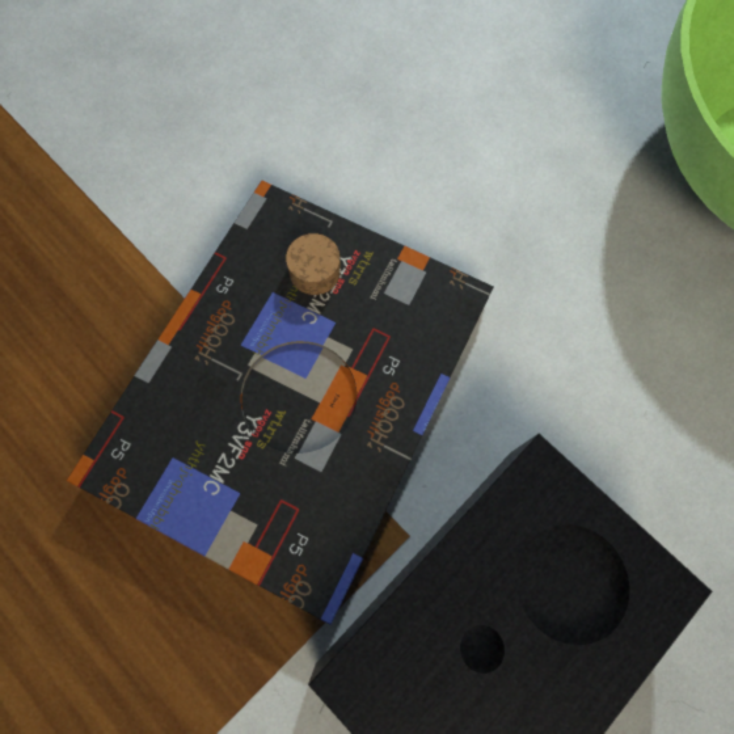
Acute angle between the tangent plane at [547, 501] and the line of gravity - 90°
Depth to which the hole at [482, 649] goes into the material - 1.1 cm
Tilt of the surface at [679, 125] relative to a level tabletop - 78°
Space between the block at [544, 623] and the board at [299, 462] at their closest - 0.7 cm
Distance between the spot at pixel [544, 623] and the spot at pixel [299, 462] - 11.4 cm
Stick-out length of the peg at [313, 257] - 1.4 cm
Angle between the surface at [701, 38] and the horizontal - 56°
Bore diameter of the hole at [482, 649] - 1.6 cm
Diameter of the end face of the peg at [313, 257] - 2.4 cm
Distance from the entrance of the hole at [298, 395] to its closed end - 0.3 cm
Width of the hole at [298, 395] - 5.1 cm
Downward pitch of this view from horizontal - 73°
